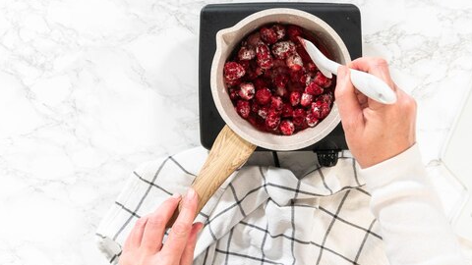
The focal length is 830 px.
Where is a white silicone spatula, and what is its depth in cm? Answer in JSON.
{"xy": [356, 76], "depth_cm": 100.9}
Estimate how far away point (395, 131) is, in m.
1.043
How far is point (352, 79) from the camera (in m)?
1.016
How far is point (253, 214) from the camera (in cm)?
126.4
